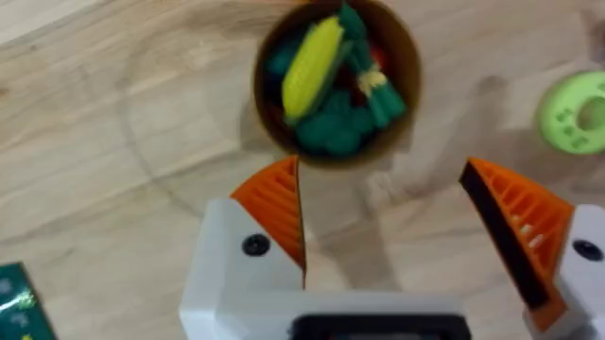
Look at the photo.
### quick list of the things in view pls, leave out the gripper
brown bowl, toy-like corn, green bundle, other green items, light green ring, dark green object at left edge

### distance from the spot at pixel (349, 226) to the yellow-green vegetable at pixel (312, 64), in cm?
Close to 20.4 cm.

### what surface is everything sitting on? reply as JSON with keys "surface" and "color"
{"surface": "wood-grain tabletop or floor", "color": "light beige"}

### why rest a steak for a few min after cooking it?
so it keeps more of its juices

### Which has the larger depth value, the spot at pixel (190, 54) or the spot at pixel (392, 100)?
The spot at pixel (190, 54), I'd say.

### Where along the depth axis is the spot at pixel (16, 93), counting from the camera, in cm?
Looks like 36.3 cm.

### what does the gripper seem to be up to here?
It looks like the open gripper is reaching toward a bowl, maybe to pick something from it or put something in.

